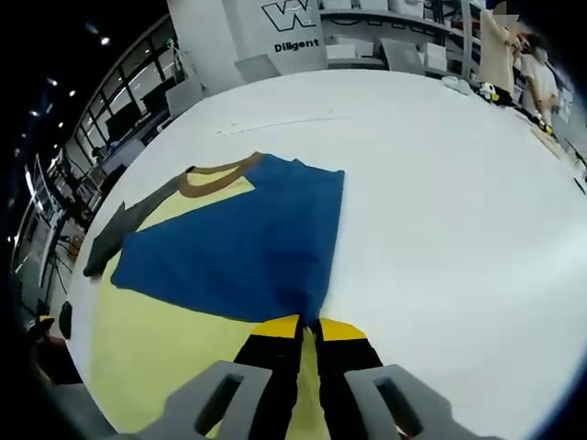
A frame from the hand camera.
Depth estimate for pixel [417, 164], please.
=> ~19.0 cm
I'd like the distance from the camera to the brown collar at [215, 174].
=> ~23.6 cm
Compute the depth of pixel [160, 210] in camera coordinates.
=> ~22.1 cm
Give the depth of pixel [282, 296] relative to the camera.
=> ~12.7 cm
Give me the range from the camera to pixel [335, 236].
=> ~14.7 cm
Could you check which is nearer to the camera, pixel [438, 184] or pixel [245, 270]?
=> Pixel [245, 270]
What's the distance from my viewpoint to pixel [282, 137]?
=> ~26.8 cm
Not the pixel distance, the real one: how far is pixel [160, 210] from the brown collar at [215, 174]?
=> ~10.1 cm
